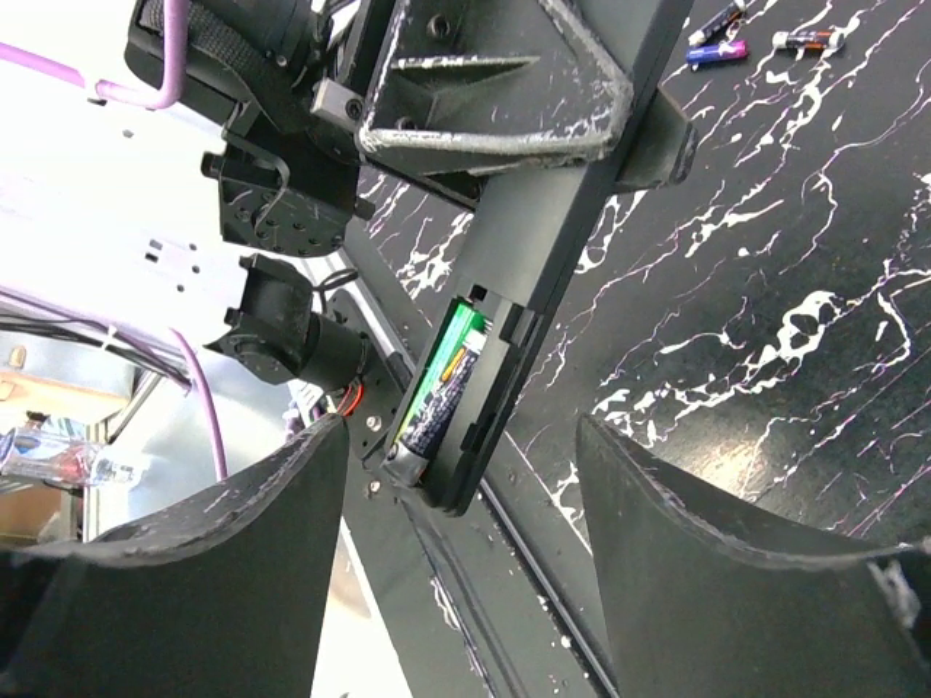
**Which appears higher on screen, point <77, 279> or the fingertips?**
point <77, 279>

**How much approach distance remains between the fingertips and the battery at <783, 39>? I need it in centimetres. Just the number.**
32.7

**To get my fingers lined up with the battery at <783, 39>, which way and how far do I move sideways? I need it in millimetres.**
right: 214

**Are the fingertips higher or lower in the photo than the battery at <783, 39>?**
lower

